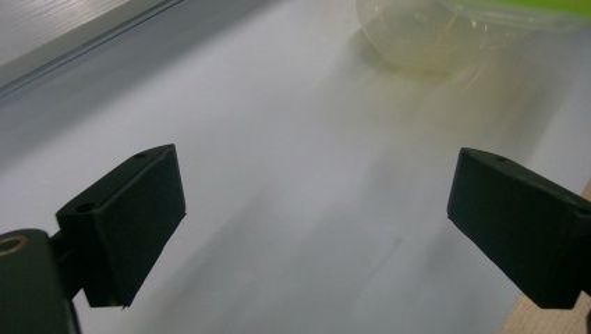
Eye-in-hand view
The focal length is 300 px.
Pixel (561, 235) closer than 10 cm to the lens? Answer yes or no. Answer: yes
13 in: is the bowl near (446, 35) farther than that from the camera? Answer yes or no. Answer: no
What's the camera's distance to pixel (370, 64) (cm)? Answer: Maybe 17.2 cm.
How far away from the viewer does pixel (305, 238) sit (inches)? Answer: About 4.8 in from the camera.
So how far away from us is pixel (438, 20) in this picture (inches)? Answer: Around 7.5 in.
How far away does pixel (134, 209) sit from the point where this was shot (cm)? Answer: About 7.0 cm from the camera.
